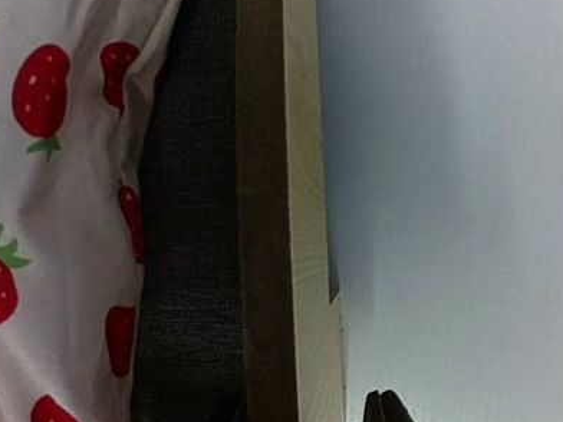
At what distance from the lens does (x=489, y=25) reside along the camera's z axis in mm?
182

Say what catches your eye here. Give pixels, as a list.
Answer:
- footboard (277, 177)
- grey mattress (191, 249)

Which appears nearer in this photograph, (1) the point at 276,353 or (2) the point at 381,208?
(1) the point at 276,353

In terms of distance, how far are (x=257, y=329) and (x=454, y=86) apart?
0.466 ft

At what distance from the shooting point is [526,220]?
0.580 ft

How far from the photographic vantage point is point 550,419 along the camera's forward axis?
0.171 metres

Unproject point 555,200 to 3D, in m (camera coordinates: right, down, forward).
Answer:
(0.108, -0.002, 0.174)

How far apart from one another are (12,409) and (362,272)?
13.4 centimetres

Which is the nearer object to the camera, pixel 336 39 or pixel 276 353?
pixel 276 353

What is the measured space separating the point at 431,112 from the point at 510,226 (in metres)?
0.055

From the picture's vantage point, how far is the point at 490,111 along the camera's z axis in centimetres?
18.1

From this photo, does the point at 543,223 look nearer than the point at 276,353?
No

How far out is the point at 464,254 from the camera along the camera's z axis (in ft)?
0.596

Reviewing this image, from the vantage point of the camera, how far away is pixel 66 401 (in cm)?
9.5

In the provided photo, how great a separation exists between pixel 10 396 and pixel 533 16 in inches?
8.80

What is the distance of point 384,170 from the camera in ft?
0.621

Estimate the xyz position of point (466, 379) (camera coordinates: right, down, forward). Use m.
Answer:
(0.072, 0.068, 0.179)

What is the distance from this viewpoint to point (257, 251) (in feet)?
0.278
